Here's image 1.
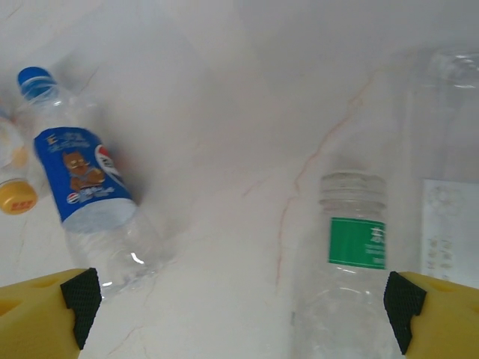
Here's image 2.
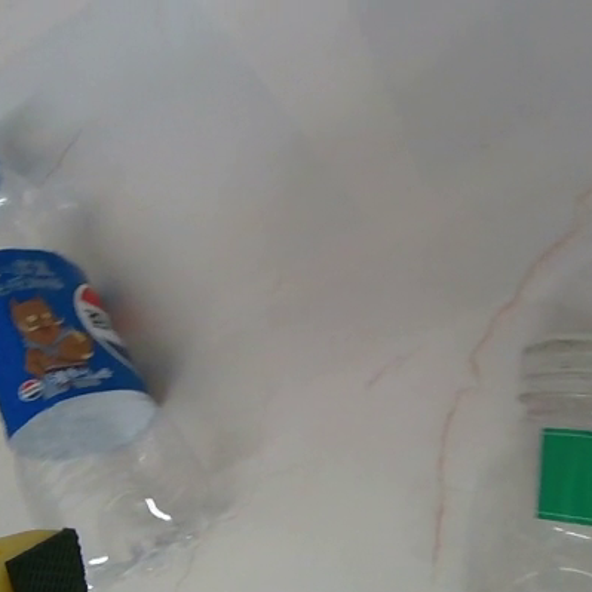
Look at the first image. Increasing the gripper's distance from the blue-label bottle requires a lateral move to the right.
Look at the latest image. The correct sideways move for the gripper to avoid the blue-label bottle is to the right.
